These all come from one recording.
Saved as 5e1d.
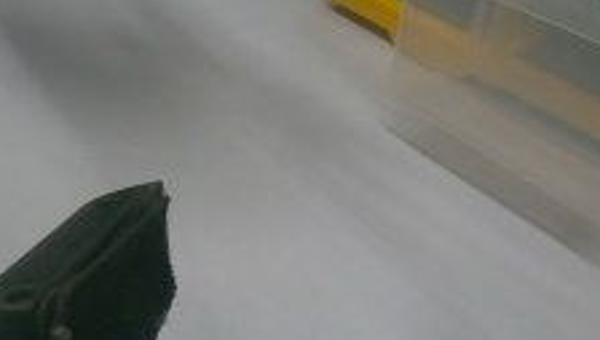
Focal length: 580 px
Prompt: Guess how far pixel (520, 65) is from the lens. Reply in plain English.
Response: From the viewpoint of this photo, pixel (520, 65) is 21.2 cm away.

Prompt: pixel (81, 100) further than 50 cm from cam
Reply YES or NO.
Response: NO.

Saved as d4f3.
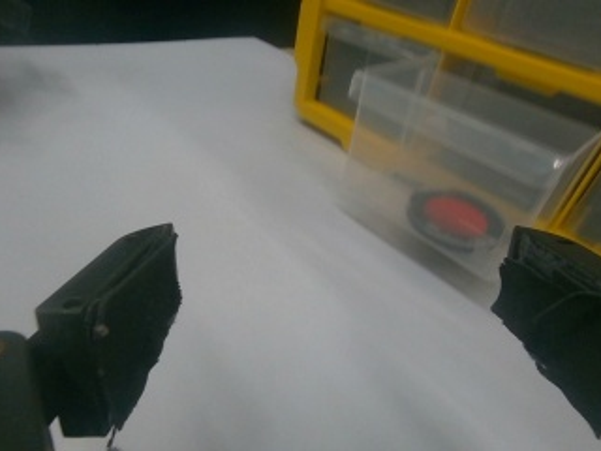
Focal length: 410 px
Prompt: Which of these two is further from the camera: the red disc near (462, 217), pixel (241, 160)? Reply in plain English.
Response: Of the two, the red disc near (462, 217) and pixel (241, 160), the farther is pixel (241, 160).

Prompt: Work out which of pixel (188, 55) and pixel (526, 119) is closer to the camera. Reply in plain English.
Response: In the comparison between pixel (188, 55) and pixel (526, 119), the closer to the camera is pixel (526, 119).

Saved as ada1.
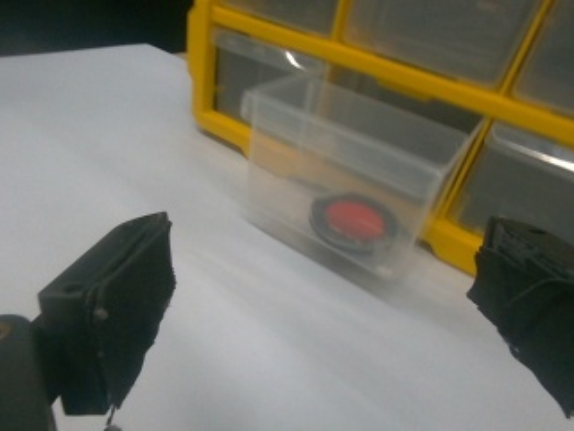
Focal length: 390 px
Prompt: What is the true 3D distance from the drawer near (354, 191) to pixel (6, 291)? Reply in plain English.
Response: The estimated distance from pixel (6, 291) to the drawer near (354, 191) is 19.9 cm.

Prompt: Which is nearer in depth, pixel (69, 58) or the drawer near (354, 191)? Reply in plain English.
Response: Depth-wise, of pixel (69, 58) and the drawer near (354, 191), the nearer is the drawer near (354, 191).

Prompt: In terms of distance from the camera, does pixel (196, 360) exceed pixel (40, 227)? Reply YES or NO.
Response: NO.

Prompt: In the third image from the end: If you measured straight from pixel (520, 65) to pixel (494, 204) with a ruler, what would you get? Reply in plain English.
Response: Pixel (520, 65) and pixel (494, 204) are 6.5 cm apart.

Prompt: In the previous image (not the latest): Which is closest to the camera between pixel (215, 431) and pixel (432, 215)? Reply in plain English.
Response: Of pixel (215, 431) and pixel (432, 215), nearest the camera position is pixel (215, 431).

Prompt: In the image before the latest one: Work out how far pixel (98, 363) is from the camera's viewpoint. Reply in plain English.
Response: Along the camera's viewing axis, pixel (98, 363) is 6.3 cm out.

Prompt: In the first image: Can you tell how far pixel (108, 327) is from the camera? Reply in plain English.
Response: Seen from the camera, pixel (108, 327) lies at a depth of 7.8 cm.

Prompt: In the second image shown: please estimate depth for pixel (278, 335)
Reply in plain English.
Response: The estimated depth of pixel (278, 335) from the camera is 20.6 cm.

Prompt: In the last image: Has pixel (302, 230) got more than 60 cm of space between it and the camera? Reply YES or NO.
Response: NO.

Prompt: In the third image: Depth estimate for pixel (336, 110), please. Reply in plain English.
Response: Pixel (336, 110) sits 27.9 cm from the camera.

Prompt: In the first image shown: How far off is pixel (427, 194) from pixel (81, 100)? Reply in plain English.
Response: Pixel (81, 100) and pixel (427, 194) are 16.9 cm apart.

